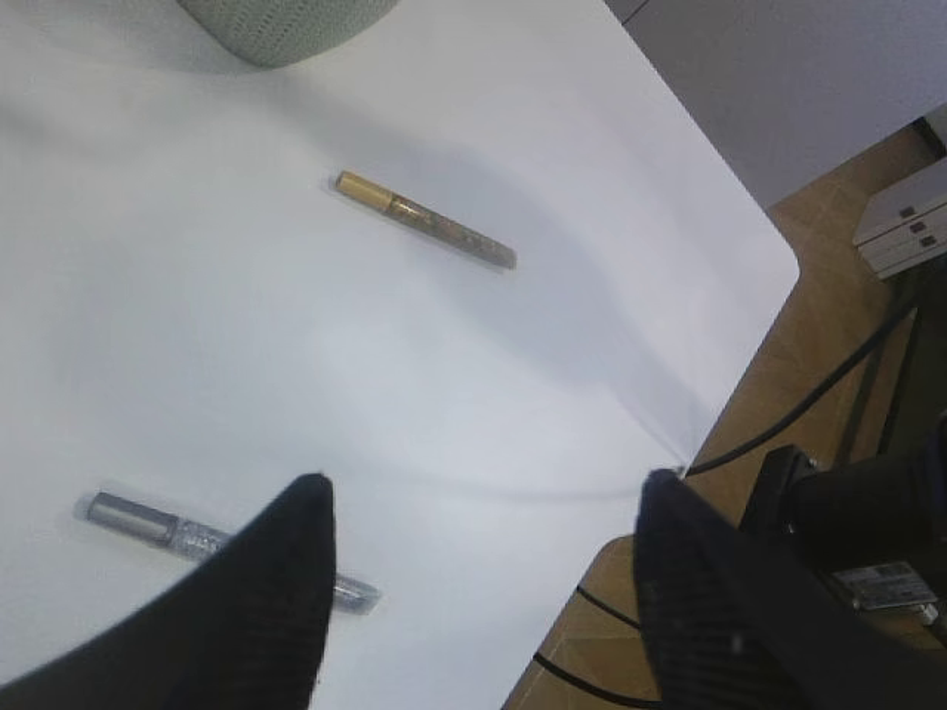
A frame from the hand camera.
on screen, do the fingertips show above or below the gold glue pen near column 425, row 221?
below

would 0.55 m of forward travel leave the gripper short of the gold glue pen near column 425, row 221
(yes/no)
no

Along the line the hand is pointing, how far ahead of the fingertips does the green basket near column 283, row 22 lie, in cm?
roughly 32.0 cm

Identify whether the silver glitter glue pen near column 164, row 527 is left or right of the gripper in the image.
left

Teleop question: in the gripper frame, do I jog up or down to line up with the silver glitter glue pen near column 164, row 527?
down

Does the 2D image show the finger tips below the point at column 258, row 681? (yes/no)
no

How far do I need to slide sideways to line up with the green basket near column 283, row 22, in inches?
4.2 in to the left

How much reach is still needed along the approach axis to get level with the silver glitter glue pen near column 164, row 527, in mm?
roughly 144 mm

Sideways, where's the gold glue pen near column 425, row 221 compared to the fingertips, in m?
0.034 m to the left

